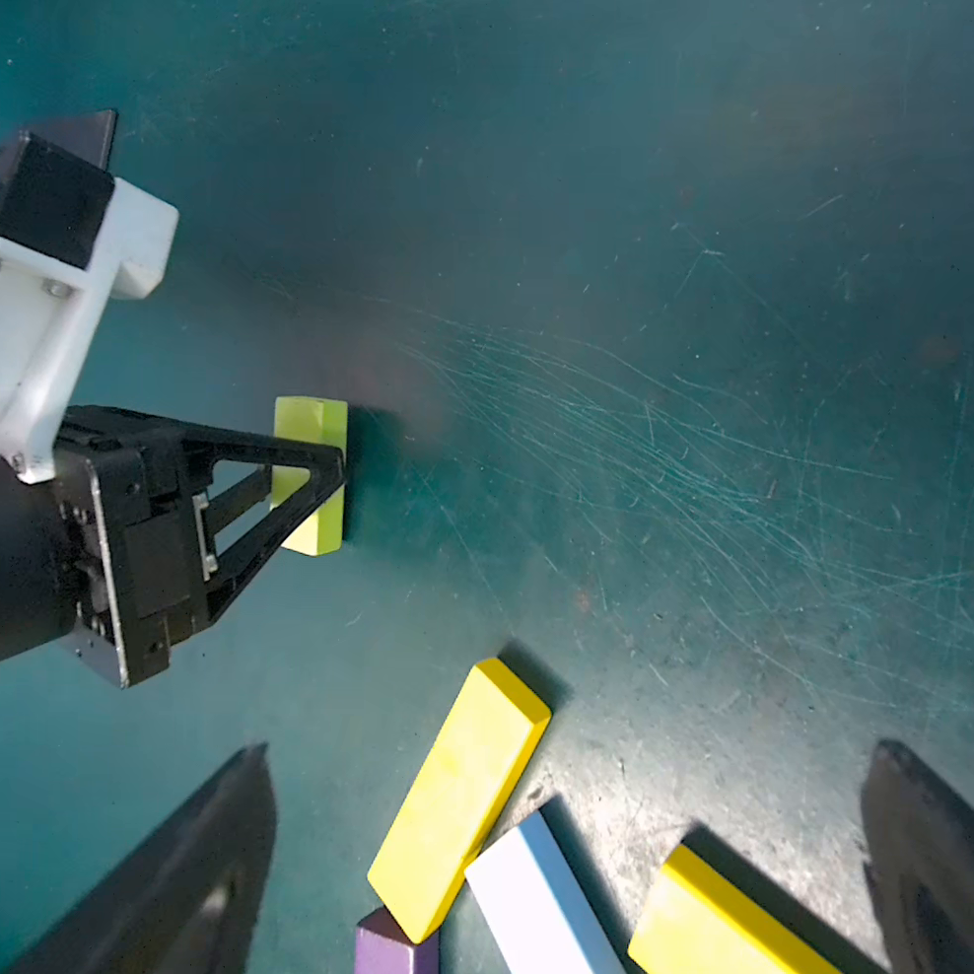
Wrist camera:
would 2 in of forward travel leave the gripper short of the purple block located at (398,968)
Yes or no?
yes
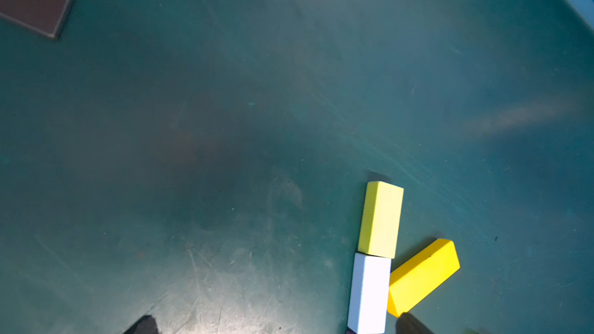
would 2 in of forward travel leave the gripper short of the slanted orange-yellow block located at (428,268)
Yes or no?
yes
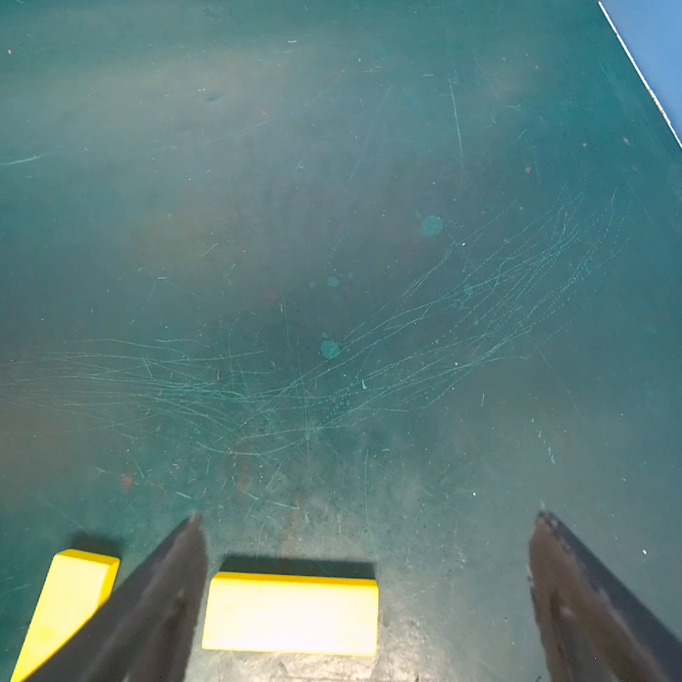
would 4.8 in of forward travel leave the gripper short of the inner orange-yellow block located at (82,574)
Yes or no?
no
